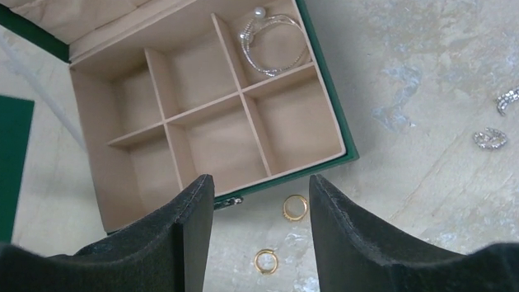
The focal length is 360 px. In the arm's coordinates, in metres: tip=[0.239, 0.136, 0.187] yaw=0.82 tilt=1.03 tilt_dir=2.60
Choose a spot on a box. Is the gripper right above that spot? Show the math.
Box: pixel (137, 11)
Spot straight below the gripper: (329, 182)
Gap right in the image ≈ -0.157 m
Gap up in the image ≈ 0.153 m
Image right, in the arm's axes = (cos(yaw), sin(yaw)) = (cos(0.82), sin(0.82)) = (0.682, 0.731)
Image up, in the arm's axes = (-sin(yaw), cos(yaw)) = (-0.731, 0.682)
Move = gap right × image right + gap up × image up = -0.157 × (0.682, 0.731) + 0.153 × (-0.731, 0.682) = (-0.219, -0.010) m
Goal = tip + move = (0.239, 0.136) + (-0.219, -0.010) = (0.020, 0.126) m
Length of the move = √((-0.219)² + (-0.010)²) = 0.219 m
Lined up (within 0.02 m)? 0.219 ≥ 0.02, so no
